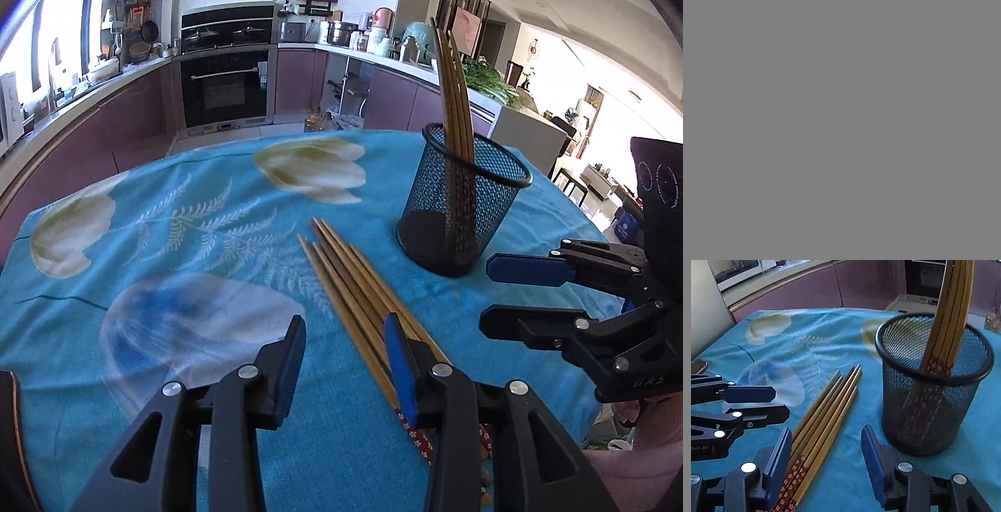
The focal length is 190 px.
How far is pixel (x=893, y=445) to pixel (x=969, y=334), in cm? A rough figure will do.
Around 12 centimetres, point to point.

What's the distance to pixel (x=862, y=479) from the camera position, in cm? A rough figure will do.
The camera is 15 centimetres from pixel (x=862, y=479).

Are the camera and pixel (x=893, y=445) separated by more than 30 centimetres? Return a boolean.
False

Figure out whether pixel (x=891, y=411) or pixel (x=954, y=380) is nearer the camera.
Pixel (x=954, y=380) is the nearer one.

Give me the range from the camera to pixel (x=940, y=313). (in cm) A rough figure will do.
Roughly 14 centimetres.

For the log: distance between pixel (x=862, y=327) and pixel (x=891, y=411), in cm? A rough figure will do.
Looks like 21 centimetres.

